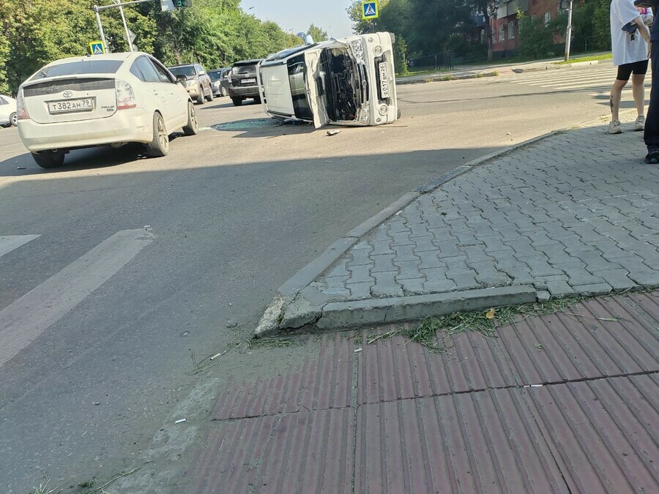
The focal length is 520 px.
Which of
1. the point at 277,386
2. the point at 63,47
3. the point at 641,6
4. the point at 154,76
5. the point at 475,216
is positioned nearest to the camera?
the point at 277,386

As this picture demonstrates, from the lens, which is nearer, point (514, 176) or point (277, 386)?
point (277, 386)

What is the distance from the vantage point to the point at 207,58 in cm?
5078

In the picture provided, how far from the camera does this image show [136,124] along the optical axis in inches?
336

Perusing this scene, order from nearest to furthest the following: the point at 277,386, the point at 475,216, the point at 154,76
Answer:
the point at 277,386 < the point at 475,216 < the point at 154,76

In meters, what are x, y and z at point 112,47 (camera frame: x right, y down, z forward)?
(-18.52, -17.05, 44.19)

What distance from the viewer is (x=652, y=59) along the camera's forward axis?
5645mm

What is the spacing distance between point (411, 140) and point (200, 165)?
152 inches

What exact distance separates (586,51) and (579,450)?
39703mm

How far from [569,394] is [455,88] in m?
18.9

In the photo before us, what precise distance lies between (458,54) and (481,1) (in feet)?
20.0

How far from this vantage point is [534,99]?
13.8 m

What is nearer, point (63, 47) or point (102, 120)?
point (102, 120)

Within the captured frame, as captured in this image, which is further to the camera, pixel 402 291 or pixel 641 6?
pixel 641 6

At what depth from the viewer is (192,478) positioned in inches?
87.7

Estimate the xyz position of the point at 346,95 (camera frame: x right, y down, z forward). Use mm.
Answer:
(392, -3457, 11812)

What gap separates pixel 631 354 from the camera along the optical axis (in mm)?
2668

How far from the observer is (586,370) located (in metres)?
2.60

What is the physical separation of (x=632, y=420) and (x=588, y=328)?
76 centimetres

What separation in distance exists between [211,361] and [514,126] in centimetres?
874

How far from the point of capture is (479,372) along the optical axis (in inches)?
106

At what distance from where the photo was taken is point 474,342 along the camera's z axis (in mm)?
2963

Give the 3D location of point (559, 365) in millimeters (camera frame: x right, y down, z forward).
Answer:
(1184, 610, 2664)
